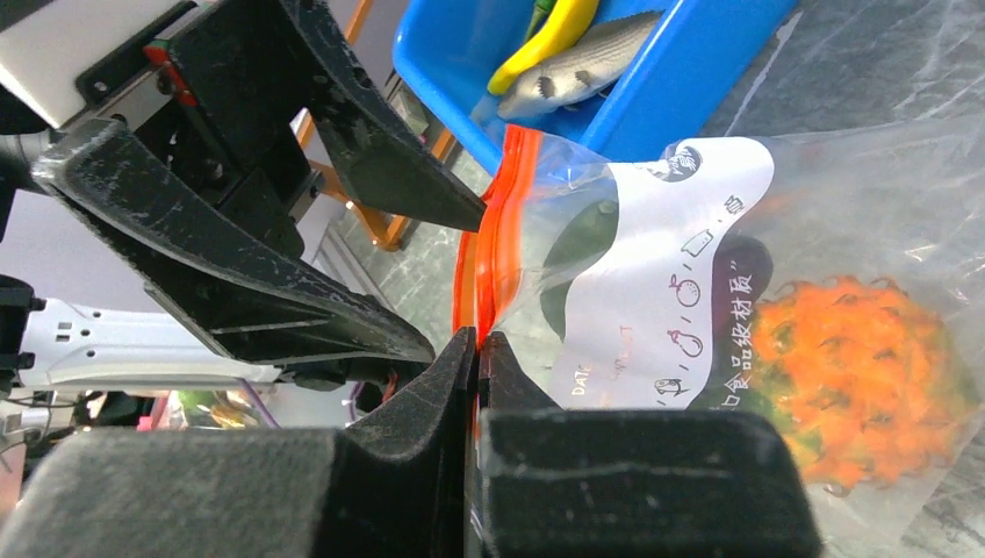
Prompt: gap between jaw tips and the grey fish? I need it in centimetres.
Response: 35.3 centimetres

Prompt: What about the yellow banana, within 20 centimetres of the jaw tips?
Response: No

